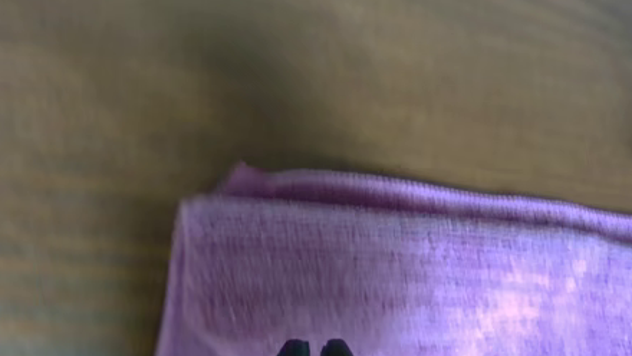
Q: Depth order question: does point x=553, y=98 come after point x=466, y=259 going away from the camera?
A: Yes
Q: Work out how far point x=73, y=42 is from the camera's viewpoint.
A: 187 mm or so.
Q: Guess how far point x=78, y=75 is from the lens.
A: About 183 mm.
